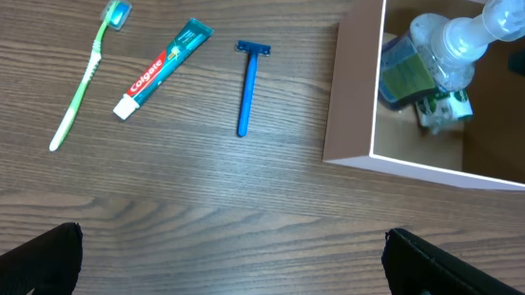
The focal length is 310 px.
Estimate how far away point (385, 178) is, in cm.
37.2
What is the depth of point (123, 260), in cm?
32.2
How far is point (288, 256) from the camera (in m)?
0.344
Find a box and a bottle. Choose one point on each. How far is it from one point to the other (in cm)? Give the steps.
Box: at (477, 156), depth: about 36.9 cm
Bottle: at (427, 62), depth: about 29.1 cm
Difference across the image: about 14.7 cm
Depth difference = 36.9 - 29.1 = 7.8 cm
Distance = sqrt(difference across the image^2 + depth difference^2) = sqrt(14.7^2 + 7.8^2) = 16.6 cm
